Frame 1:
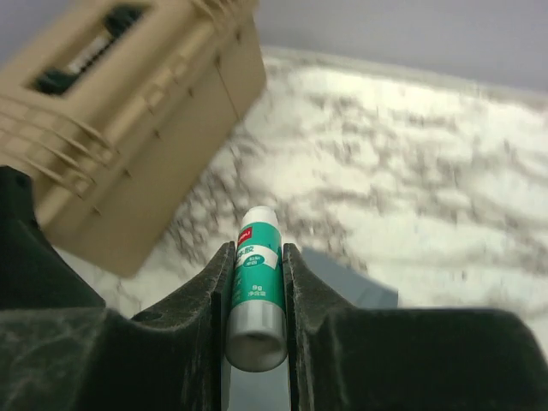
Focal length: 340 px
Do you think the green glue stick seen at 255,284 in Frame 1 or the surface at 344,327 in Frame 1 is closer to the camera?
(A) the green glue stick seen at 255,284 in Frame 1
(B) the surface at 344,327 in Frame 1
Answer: B
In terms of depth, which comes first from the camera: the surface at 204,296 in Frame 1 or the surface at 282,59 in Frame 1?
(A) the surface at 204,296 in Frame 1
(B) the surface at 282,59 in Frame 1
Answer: A
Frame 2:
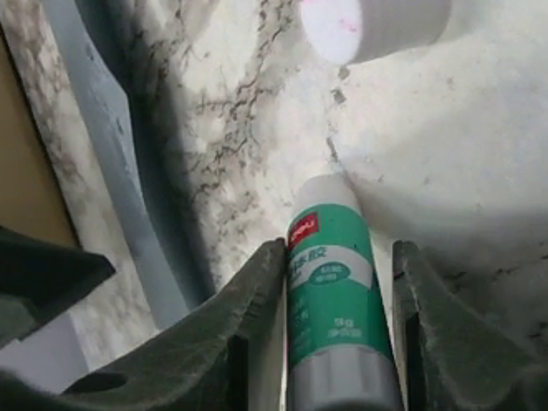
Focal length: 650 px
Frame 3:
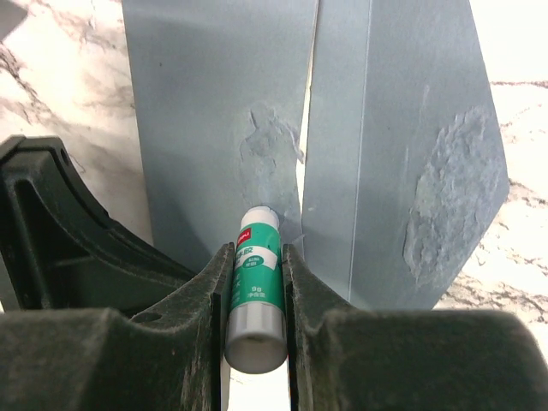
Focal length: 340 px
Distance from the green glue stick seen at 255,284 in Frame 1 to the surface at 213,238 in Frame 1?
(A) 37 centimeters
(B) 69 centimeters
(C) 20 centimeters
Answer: A
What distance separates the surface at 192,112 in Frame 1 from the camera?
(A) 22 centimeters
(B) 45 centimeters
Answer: B
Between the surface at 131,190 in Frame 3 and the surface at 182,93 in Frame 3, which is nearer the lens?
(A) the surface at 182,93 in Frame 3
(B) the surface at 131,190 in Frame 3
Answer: A
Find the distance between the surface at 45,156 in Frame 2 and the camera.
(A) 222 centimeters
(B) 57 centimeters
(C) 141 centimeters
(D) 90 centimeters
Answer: B
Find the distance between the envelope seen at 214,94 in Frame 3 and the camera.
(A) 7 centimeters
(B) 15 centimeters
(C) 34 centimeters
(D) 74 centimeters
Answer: B
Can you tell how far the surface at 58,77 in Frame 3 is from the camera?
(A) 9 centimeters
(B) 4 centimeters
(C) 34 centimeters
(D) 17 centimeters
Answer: D
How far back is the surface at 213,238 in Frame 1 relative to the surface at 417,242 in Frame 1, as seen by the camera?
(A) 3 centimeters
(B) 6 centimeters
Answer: B
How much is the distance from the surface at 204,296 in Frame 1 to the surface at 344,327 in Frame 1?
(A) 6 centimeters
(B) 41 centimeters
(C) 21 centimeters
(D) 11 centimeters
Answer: A
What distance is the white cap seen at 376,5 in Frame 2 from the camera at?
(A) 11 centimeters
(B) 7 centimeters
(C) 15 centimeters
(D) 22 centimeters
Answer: A
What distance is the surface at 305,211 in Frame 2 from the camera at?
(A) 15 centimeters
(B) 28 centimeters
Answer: A
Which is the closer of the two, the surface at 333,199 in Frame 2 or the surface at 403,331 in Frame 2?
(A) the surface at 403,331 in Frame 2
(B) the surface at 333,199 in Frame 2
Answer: A
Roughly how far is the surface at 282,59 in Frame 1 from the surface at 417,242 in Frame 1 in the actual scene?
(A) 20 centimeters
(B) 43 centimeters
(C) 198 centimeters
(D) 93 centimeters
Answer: B
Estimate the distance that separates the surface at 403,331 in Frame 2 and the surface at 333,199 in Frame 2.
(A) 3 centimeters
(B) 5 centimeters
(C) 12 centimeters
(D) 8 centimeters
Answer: B
